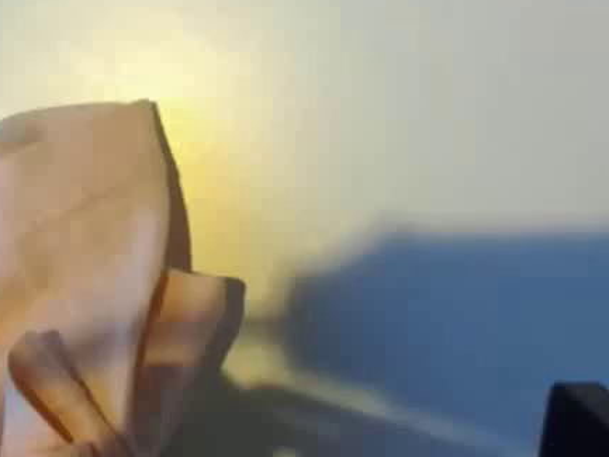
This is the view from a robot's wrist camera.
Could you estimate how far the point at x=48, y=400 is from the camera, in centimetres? 24.7
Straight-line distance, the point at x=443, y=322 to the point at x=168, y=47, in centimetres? 9.9
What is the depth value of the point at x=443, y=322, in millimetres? 270
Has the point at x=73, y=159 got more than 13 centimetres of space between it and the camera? Yep
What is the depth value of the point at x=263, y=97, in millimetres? 271
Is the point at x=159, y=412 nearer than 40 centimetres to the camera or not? Yep
